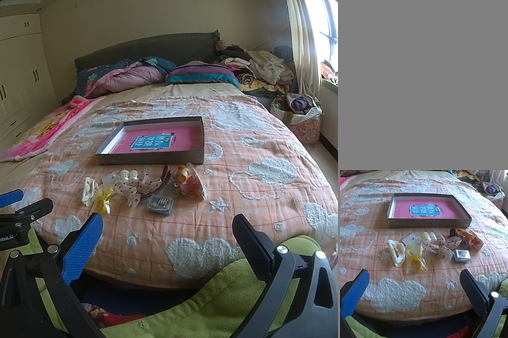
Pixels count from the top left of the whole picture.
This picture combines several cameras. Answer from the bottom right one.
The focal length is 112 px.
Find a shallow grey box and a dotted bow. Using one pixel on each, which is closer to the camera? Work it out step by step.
Shallow grey box: pixel (463, 210), depth ≈ 42.5 cm
Dotted bow: pixel (441, 247), depth ≈ 28.4 cm
Compare the depths: 28.4 < 42.5
Answer: dotted bow
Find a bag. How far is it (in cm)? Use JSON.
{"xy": [415, 260], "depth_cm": 27.9}
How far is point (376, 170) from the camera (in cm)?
116.9
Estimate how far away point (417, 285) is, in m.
0.25
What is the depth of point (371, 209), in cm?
45.8
